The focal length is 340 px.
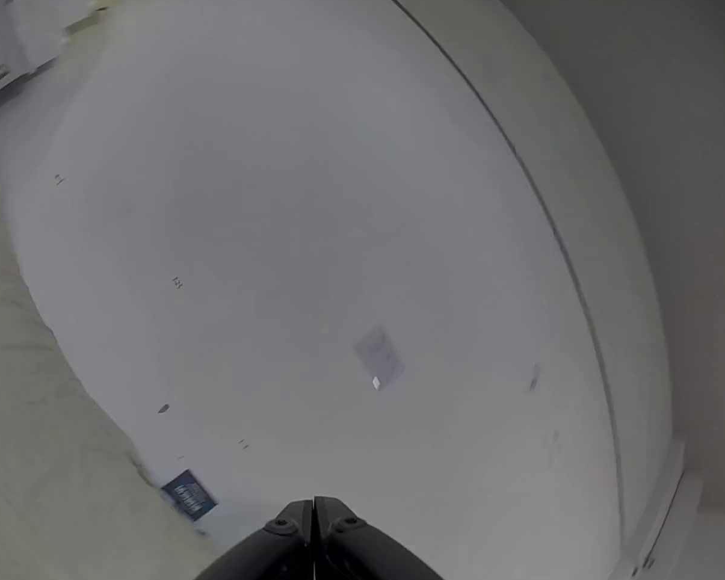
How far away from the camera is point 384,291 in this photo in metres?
1.463

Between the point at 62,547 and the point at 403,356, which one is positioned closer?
the point at 62,547

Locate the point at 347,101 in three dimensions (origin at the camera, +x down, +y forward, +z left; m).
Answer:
(-0.958, 1.588, 0.050)

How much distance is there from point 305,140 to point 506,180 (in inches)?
51.99

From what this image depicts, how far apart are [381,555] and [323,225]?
1377 mm

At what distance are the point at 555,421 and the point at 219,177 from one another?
232.9 centimetres

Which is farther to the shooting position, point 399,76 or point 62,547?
point 399,76

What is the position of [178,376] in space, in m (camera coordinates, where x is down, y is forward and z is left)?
(0.281, 1.021, 0.626)

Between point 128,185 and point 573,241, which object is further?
point 573,241

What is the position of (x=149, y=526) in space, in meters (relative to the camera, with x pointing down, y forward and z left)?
(0.555, 0.573, 0.510)

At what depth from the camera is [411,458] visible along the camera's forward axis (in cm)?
138.3

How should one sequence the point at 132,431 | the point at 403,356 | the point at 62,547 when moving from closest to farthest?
1. the point at 62,547
2. the point at 132,431
3. the point at 403,356

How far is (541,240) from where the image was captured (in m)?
2.137

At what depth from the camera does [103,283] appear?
956mm

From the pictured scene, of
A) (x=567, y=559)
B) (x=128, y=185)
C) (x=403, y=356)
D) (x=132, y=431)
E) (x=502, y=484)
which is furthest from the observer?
(x=567, y=559)

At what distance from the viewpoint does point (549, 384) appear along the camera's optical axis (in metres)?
1.934

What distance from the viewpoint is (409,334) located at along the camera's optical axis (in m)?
1.485

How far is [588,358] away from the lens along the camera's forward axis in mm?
2248

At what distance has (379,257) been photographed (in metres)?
1.482

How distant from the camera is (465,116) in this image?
2.013 meters

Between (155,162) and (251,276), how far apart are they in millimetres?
608

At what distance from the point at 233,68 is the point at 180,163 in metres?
0.593

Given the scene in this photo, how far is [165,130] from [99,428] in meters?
1.140
